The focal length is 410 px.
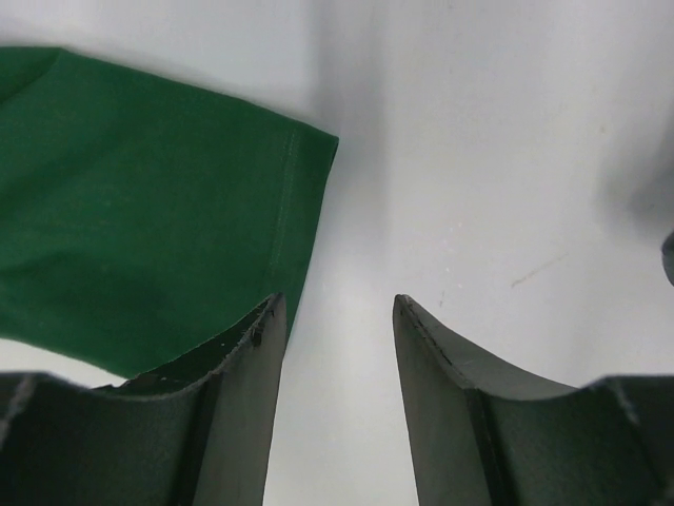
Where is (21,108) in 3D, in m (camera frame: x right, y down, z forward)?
(-0.154, -0.071, 0.196)

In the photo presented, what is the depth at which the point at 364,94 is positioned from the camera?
0.19 meters

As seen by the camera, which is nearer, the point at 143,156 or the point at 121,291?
the point at 143,156

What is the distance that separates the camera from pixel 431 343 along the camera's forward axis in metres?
0.10

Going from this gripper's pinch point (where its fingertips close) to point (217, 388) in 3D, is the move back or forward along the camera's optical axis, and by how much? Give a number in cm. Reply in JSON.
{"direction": "back", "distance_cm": 7.9}

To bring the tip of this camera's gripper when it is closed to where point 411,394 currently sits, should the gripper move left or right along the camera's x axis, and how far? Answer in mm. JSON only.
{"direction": "right", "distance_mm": 20}

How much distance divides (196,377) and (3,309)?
0.24m

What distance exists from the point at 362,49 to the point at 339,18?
0.02 m

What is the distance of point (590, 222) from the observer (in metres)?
0.20

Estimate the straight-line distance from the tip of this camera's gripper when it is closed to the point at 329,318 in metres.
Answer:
0.09

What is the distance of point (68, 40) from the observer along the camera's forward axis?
0.19 metres

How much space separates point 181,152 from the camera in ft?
0.66

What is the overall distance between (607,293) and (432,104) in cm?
13.5

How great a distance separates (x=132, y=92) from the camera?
191 mm

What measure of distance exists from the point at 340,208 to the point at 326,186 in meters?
0.01

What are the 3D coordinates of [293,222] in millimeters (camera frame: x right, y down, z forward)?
(-24, -16, 205)

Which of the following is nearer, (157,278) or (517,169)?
(517,169)

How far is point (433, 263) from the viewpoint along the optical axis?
8.51 inches

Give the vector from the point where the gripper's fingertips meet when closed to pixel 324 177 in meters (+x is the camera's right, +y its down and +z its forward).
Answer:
(-0.007, -0.055, 0.050)

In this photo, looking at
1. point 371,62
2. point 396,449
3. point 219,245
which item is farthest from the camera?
point 396,449

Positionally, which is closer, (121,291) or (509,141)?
(509,141)

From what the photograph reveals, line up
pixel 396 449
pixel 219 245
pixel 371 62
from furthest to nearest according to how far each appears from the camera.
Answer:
pixel 396 449, pixel 219 245, pixel 371 62

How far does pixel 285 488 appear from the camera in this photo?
281 millimetres

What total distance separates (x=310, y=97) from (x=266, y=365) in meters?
0.13

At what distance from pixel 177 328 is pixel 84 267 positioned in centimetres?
6.0

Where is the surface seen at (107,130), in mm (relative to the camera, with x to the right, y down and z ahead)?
(-113, -61, 198)

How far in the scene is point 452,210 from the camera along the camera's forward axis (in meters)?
0.21
